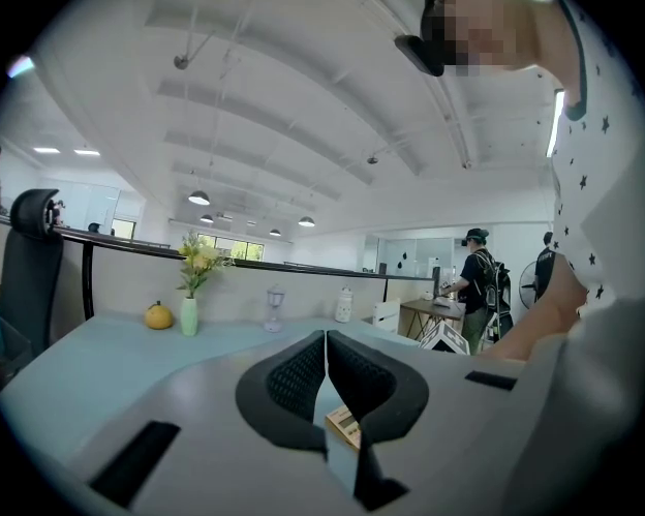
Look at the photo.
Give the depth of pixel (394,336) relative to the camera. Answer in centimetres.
66 centimetres.

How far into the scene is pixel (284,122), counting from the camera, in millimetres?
2538 millimetres.

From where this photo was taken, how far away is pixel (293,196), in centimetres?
554 centimetres.

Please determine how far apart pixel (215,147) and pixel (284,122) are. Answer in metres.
1.96 metres.

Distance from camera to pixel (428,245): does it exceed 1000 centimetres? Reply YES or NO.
NO.

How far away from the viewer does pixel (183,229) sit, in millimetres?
4114 millimetres.

